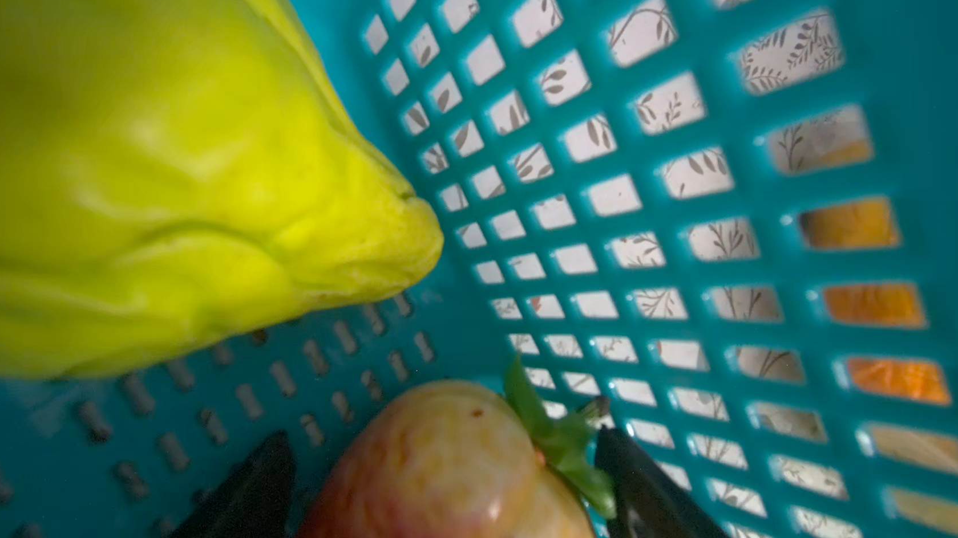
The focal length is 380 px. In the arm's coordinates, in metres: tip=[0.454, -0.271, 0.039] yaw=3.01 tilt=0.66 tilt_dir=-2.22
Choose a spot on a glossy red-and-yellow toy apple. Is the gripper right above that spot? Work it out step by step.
Glossy red-and-yellow toy apple: at (448, 481)
Where the gripper would land: (441, 454)
Gap right in the picture ~ -0.007 m
Gap up in the picture ~ 0.005 m (as if seen from straight overhead; perspective puts the point's pixel below the landing spot)
Picture right, in the arm's axes = (cos(yaw), sin(yaw)) = (cos(3.01), sin(3.01)) = (-0.991, 0.131)
Picture up, in the arm's axes = (-sin(yaw), cos(yaw)) = (-0.131, -0.991)
Move = gap right * picture right + gap up * picture up = -0.007 * (-0.991, 0.131) + 0.005 * (-0.131, -0.991) = (0.006, -0.006) m
Target = tip + move = (0.454, -0.271) + (0.006, -0.006) = (0.460, -0.277) m
Distance to move = sqrt(0.006**2 + (-0.006)**2) = 0.008 m
Lined up (within 0.02 m)? 0.008 < 0.02, so yes
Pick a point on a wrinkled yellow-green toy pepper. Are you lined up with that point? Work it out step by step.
Wrinkled yellow-green toy pepper: at (134, 156)
Where the gripper would land: (441, 454)
Gap right in the picture ~ -0.051 m
Gap up in the picture ~ 0.053 m
Picture right, in the arm's axes = (cos(yaw), sin(yaw)) = (cos(3.01), sin(3.01)) = (-0.991, 0.131)
Picture up, in the arm's axes = (-sin(yaw), cos(yaw)) = (-0.131, -0.991)
Move = gap right * picture right + gap up * picture up = -0.051 * (-0.991, 0.131) + 0.053 * (-0.131, -0.991) = (0.044, -0.059) m
Target = tip + move = (0.454, -0.271) + (0.044, -0.059) = (0.498, -0.330) m
Distance to move = sqrt(0.044**2 + (-0.059)**2) = 0.074 m
Lined up (within 0.02 m)? 0.074 >= 0.02, so no
